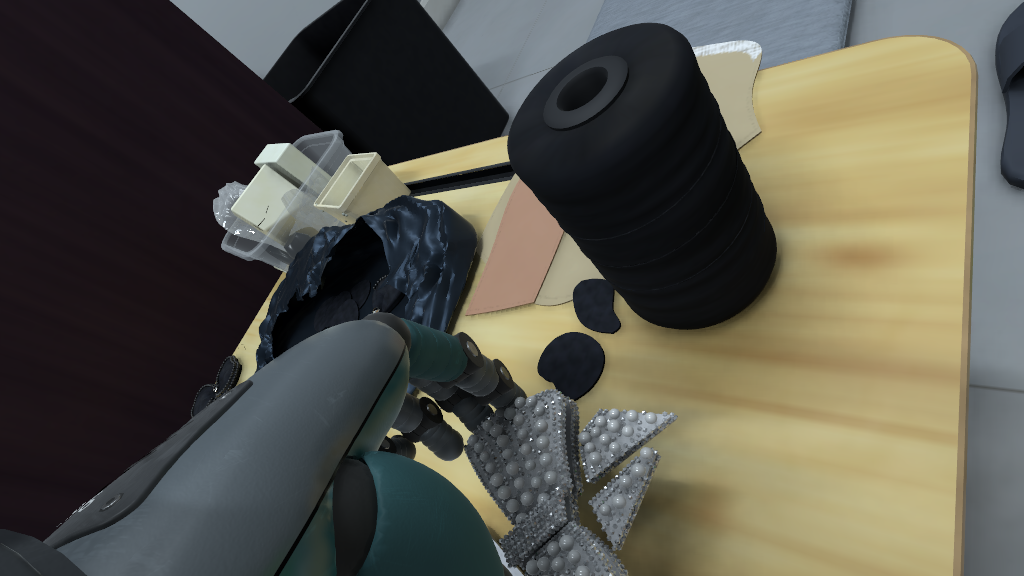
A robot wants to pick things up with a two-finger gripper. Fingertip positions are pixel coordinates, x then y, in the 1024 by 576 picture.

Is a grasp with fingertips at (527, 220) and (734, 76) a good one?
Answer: Yes

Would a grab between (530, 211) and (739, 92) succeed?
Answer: Yes

